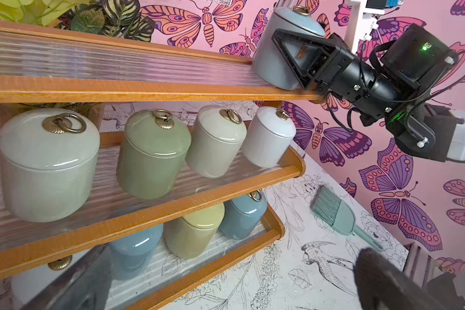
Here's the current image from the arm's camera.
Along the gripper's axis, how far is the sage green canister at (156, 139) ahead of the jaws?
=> About 17 centimeters, forward only.
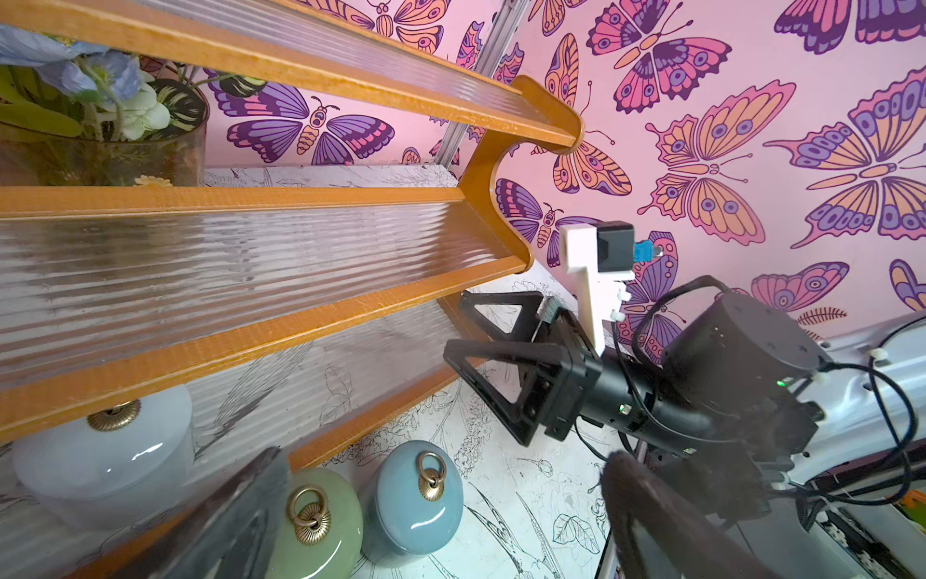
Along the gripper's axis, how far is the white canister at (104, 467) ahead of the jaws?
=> About 5 centimeters, forward only.
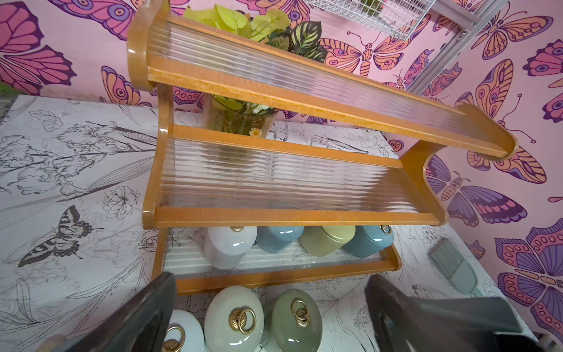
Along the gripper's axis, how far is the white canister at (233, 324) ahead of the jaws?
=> About 7 centimeters, forward only.
